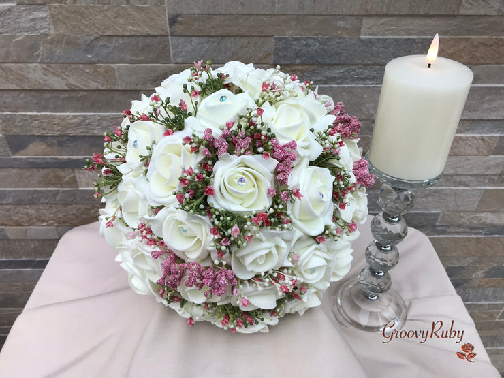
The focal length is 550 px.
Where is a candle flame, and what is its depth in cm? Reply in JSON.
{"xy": [433, 50], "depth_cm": 43.4}
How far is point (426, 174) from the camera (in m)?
0.455
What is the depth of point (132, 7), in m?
0.549
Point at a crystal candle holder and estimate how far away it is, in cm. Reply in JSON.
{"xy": [380, 259], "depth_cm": 53.5}
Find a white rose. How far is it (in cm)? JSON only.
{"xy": [312, 198], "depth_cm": 42.1}
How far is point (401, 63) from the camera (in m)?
0.447
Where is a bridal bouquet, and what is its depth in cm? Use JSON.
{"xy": [232, 194], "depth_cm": 40.6}
